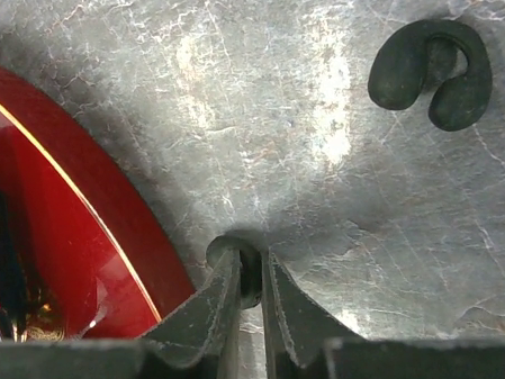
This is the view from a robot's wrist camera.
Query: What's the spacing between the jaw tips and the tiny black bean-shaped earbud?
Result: roughly 80mm
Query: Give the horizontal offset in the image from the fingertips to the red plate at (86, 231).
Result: 77mm left, more or less.
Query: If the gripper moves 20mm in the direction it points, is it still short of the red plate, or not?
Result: yes
